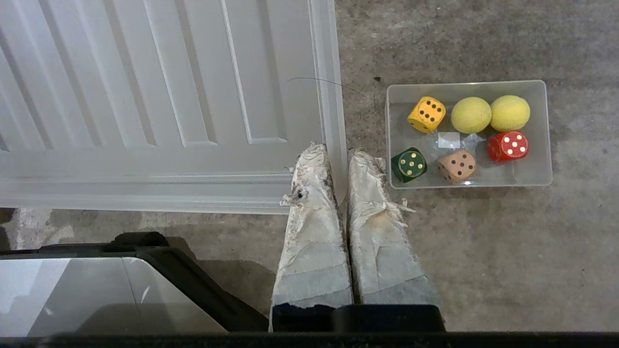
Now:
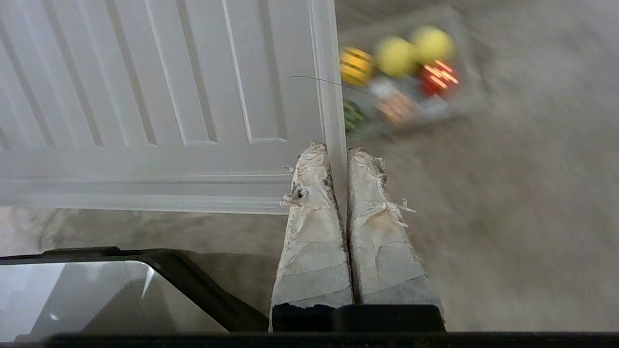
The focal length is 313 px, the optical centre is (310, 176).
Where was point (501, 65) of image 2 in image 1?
[570, 145]
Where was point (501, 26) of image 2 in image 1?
[578, 106]
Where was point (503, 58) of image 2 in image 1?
[574, 138]
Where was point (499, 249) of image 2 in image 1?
[530, 325]
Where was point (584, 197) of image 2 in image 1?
out of view
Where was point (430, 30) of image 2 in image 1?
[513, 98]
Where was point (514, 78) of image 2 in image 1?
[580, 160]
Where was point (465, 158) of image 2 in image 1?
[516, 228]
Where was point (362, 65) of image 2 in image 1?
[439, 117]
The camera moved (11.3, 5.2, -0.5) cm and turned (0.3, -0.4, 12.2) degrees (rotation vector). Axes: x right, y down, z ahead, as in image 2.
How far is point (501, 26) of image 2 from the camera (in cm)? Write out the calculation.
In image 1: (578, 106)
Lens distortion: small
Without the rotation = (578, 106) rotated by (-0.3, 0.4, -12.2) degrees = (561, 52)
Shift in x = 561 - 501 = 60 px
Pixels from centre = 561 - 310 = 251 px
Depth = (focal length * move right - pixels from centre * move ahead) / shift = (313 * 11.3 - 251 * (-0.5)) / 60 = (3536.9 - (-125.5)) / 60 = 3662.4 / 60 = 61.0 cm
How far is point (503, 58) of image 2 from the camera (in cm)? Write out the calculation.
In image 1: (574, 138)
Lens distortion: small
Without the rotation = (574, 138) rotated by (-0.3, 0.4, -12.2) degrees = (564, 84)
Shift in x = 564 - 503 = 61 px
Pixels from centre = 564 - 310 = 254 px
Depth = (focal length * move right - pixels from centre * move ahead) / shift = (313 * 11.3 - 254 * (-0.5)) / 61 = (3536.9 - (-127)) / 61 = 3663.9 / 61 = 60.1 cm
